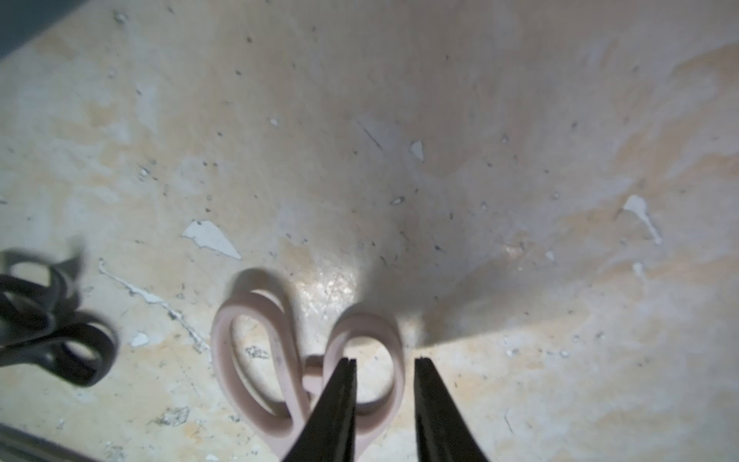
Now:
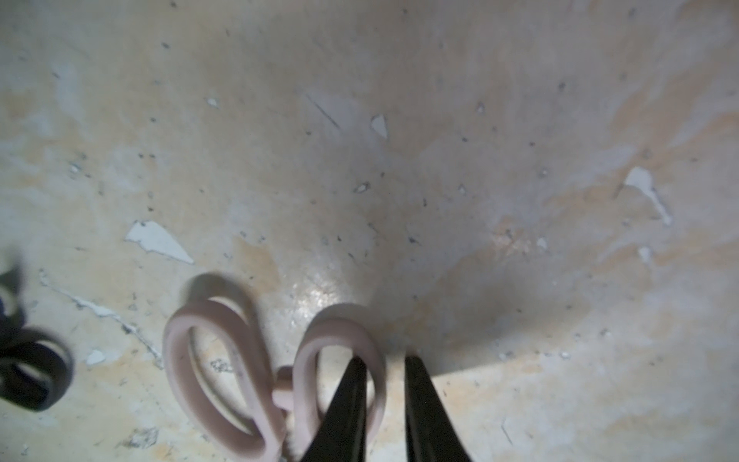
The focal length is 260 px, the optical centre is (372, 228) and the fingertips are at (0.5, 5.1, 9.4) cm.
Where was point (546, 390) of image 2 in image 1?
[546, 385]
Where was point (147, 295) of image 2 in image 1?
[195, 286]
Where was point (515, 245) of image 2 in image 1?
[527, 256]
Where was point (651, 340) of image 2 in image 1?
[640, 344]
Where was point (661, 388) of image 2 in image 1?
[647, 386]
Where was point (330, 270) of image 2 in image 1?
[363, 271]
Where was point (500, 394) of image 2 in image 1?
[505, 387]
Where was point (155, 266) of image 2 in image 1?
[205, 261]
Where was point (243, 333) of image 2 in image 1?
[282, 324]
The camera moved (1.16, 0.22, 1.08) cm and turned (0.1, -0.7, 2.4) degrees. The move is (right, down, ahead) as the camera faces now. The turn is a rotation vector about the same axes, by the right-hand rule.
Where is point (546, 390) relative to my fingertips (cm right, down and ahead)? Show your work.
Same point in image 1: (546, 385)
Lens distortion: small
Without the rotation = (546, 385) rotated by (-0.1, 0.7, -2.4) degrees = (557, 379)
Disparity in x = 557 − 546 = 11 px
Pixels from centre = 557 − 372 = 185 px
Depth = (focal length × move right − pixels from centre × move ahead) / disparity = (260 × 1.16 − 185 × 1.08) / 11 = (301.6 − 199.8) / 11 = 101.8 / 11 = 9.3 cm
Right of the camera ≈ 6.2 cm
Down from the camera ≈ 5.4 cm
From the fingertips = (right, down, depth) − fingertips = (6.2, 5.4, 9.3) − (0.5, 5.1, 9.4) = (5.7, 0.3, -0.1) cm
Would the fingertips close on that exact spot? no
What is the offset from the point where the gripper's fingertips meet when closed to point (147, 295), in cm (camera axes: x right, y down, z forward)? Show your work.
Same point in image 1: (195, 286)
Lens distortion: small
Without the rotation = (195, 286) rotated by (-0.1, 0.7, -2.4) degrees = (202, 293)
Disparity in x = 202 − 147 = 55 px
Pixels from centre = 202 − 372 = -170 px
Depth = (focal length × move right − pixels from centre × move ahead) / disparity = (260 × 1.16 − (-170) × 1.08) / 55 = (301.6 − (-183.6)) / 55 = 485.2 / 55 = 8.8 cm
Right of the camera ≈ -7.7 cm
Down from the camera ≈ 2.1 cm
From the fingertips = (right, down, depth) − fingertips = (-7.7, 2.1, 8.8) − (0.5, 5.1, 9.4) = (-8.2, -3.0, -0.6) cm
Would the fingertips close on that exact spot? no
